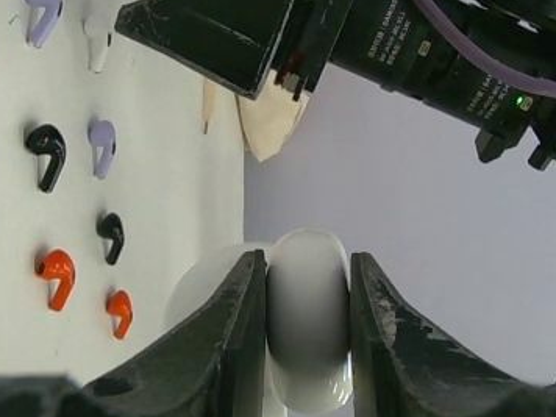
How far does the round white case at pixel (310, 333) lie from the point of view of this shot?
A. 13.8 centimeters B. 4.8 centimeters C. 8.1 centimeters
A
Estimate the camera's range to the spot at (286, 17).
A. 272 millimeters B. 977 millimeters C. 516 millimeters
A
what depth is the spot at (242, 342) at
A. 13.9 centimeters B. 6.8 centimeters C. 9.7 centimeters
C
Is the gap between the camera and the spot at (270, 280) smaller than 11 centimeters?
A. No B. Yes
A
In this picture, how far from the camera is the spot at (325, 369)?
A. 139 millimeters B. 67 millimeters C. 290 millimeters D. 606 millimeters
A
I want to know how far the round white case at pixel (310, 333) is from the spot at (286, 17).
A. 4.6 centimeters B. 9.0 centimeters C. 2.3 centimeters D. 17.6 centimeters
D
